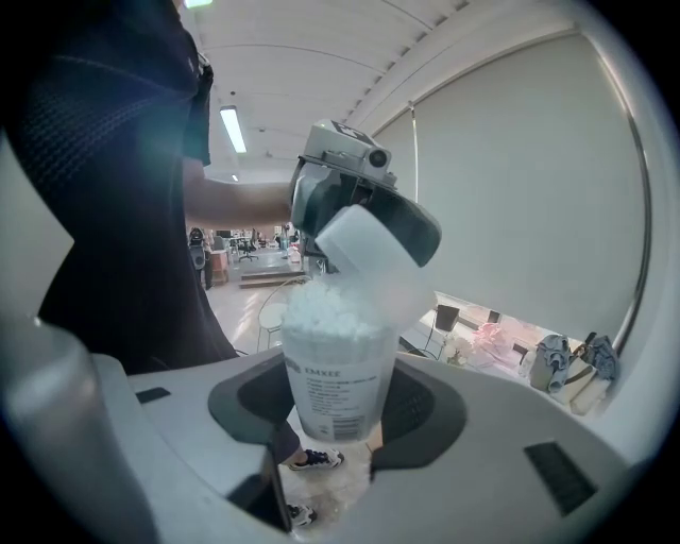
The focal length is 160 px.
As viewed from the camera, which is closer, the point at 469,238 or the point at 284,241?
the point at 469,238

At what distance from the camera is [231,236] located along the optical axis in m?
4.428

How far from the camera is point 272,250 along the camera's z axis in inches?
187.83

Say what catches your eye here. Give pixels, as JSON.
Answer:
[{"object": "clear cotton swab container", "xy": [332, 383]}, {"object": "translucent lid", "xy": [369, 256]}]

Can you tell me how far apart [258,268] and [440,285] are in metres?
3.952

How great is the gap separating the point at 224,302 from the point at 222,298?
0.225 m

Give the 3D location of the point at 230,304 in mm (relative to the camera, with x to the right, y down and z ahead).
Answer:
(-1718, 542, 2234)

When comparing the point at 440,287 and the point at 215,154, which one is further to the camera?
the point at 215,154

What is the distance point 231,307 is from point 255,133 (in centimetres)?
287.0

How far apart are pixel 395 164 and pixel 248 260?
4.652 m

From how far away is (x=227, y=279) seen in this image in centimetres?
335.9

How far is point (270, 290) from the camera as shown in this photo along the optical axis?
2.976 meters

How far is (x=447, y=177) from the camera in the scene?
3.580 feet

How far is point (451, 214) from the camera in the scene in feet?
3.684

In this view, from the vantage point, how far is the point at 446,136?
3.273 ft

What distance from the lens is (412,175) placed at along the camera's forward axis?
4.699ft

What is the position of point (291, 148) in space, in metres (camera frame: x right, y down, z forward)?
(-0.939, -2.431, 2.689)
